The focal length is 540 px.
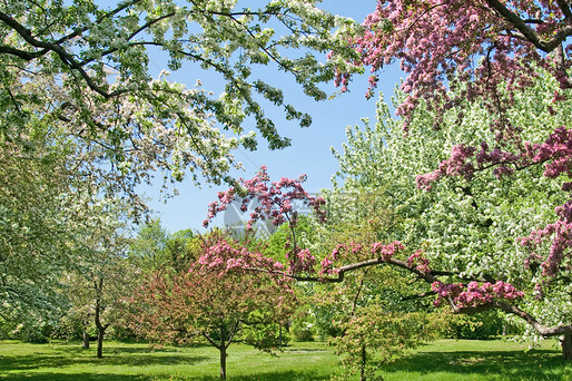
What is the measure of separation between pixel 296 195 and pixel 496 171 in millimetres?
3606

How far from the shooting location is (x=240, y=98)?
271 inches

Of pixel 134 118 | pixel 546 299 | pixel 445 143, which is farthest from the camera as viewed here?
pixel 445 143

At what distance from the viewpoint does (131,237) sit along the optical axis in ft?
106

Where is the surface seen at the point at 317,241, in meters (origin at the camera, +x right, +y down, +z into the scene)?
(1.42, 2.26, 23.86)

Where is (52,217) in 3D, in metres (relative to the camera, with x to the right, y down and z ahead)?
(-5.94, 0.72, 14.11)

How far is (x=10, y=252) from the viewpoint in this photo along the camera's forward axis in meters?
11.7

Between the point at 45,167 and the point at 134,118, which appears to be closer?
the point at 134,118

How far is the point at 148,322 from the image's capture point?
2597 centimetres

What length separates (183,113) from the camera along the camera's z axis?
22.3 feet

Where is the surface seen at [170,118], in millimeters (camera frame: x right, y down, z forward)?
(-1402, -870, 6763)

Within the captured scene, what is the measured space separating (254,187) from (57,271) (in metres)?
9.65

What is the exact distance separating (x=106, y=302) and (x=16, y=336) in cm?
2343

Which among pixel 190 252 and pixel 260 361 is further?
pixel 190 252

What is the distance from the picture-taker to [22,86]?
11613 mm

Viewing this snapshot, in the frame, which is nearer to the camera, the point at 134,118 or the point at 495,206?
the point at 134,118

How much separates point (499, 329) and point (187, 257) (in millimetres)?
30705

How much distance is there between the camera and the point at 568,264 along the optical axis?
12.1 meters

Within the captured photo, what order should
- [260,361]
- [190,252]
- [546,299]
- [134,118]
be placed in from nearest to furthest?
[134,118], [546,299], [260,361], [190,252]

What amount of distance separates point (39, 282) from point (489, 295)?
12.2m

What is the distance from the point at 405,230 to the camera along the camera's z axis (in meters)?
21.0

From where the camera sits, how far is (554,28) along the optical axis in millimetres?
6286

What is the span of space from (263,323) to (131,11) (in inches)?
661
